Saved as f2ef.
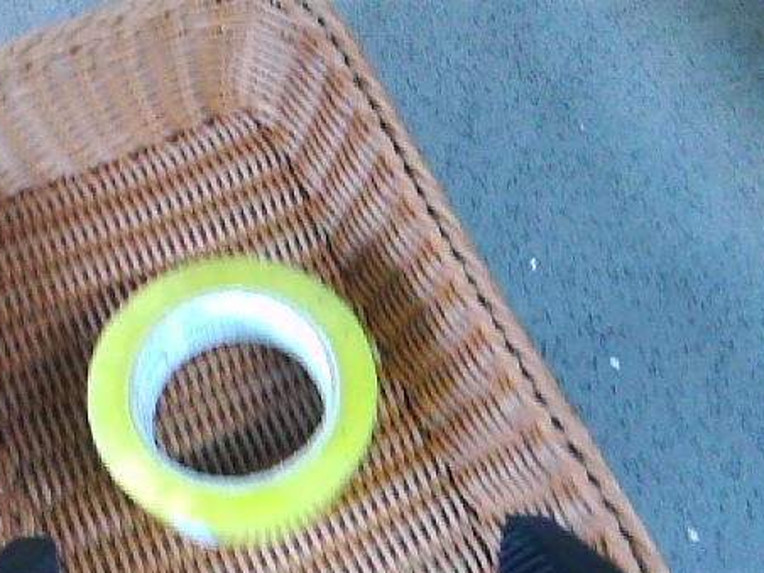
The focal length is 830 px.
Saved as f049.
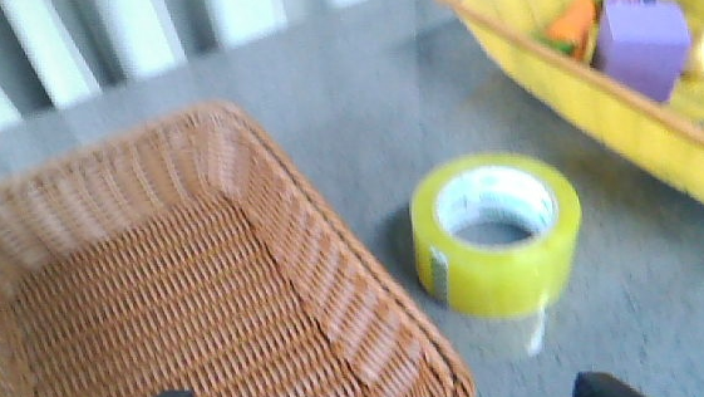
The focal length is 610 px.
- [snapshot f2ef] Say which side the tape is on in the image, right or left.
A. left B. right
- A. left
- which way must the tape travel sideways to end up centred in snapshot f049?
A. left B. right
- A. left
